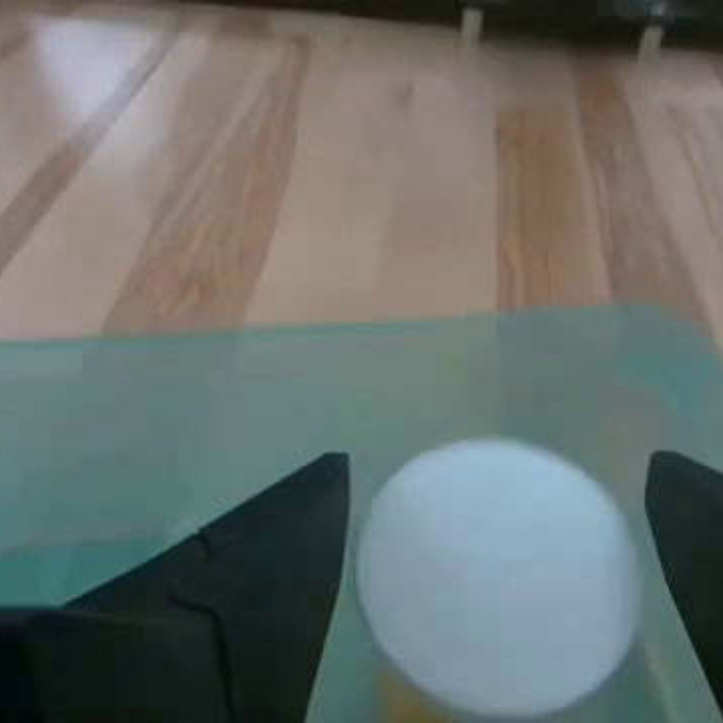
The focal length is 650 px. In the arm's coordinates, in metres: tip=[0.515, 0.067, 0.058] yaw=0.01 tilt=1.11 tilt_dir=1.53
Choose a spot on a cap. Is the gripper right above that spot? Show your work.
Cap: pixel (493, 547)
Where the gripper would land: (503, 476)
Gap right in the image ≈ -0.003 m
Gap up in the image ≈ -0.016 m
Image right, in the arm's axes = (cos(yaw), sin(yaw)) = (cos(0.01), sin(0.01)) = (1.000, 0.010)
Image up, in the arm's axes = (-sin(yaw), cos(yaw)) = (-0.010, 1.000)
Move = gap right * image right + gap up * image up = -0.003 * (1.000, 0.010) + (-0.016) * (-0.010, 1.000) = (-0.003, -0.016) m
New position = tip + move = (0.515, 0.067) + (-0.003, -0.016) = (0.512, 0.051) m
Length of the move = sqrt((-0.003)^2 + (-0.016)^2) = 0.016 m
Lined up (within 0.02 m)? 0.016 < 0.02, so yes
